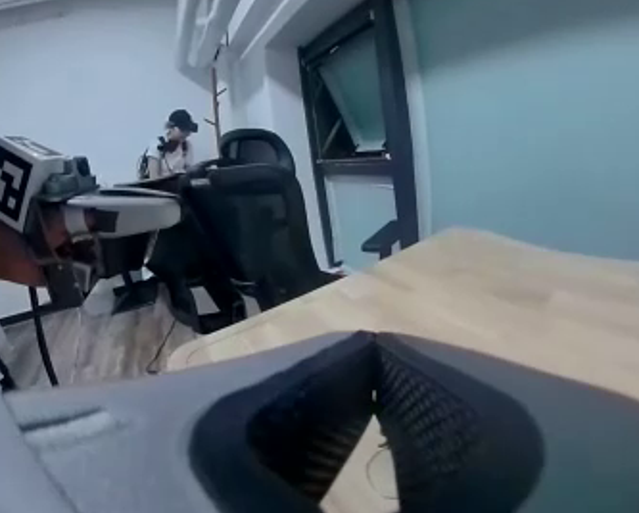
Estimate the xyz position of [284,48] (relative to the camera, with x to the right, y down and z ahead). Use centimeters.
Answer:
(-30.5, -145.3, 175.5)

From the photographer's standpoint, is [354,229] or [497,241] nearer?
[497,241]

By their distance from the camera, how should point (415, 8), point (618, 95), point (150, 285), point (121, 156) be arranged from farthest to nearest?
point (150, 285) → point (121, 156) → point (415, 8) → point (618, 95)

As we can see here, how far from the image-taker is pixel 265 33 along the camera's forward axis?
5.325ft

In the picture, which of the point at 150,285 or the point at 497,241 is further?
the point at 150,285

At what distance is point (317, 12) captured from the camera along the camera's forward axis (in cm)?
125.8

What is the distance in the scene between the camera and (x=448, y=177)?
1208 mm

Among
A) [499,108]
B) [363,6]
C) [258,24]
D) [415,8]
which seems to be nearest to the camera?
[499,108]

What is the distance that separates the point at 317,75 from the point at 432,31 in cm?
110.5

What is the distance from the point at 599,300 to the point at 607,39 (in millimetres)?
810

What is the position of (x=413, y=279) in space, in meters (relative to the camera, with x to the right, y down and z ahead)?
(0.196, 0.053, 0.598)

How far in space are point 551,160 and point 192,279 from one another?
149.1 cm

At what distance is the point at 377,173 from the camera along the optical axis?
1.621m

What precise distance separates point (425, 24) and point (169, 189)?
1263mm

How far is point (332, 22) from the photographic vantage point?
140.0 centimetres

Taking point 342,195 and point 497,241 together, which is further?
point 342,195

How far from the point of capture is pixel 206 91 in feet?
8.279

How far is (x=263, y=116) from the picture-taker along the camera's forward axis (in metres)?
2.006

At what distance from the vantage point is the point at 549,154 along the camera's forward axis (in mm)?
764

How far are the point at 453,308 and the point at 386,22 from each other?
4.329ft

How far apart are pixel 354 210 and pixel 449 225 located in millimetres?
822

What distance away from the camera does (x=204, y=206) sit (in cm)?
82.0

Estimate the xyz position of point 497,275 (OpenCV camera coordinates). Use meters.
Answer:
(0.354, 0.052, 0.522)
